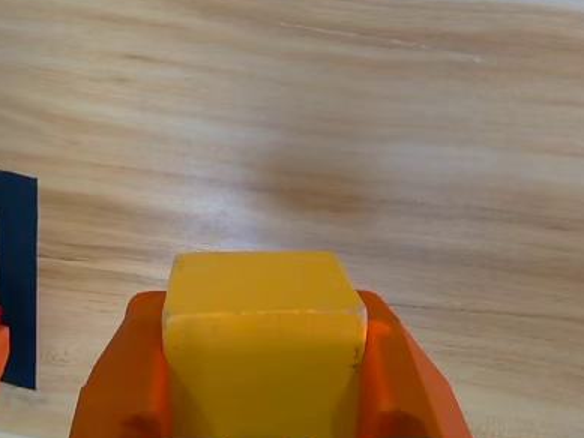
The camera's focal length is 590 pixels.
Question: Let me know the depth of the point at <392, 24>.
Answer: 22.4 cm

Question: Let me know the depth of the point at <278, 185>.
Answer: 23.8 cm

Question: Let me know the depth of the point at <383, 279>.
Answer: 24.5 cm

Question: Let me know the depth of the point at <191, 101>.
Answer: 23.3 cm

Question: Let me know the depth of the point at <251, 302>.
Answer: 11.7 cm

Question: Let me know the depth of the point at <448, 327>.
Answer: 24.8 cm

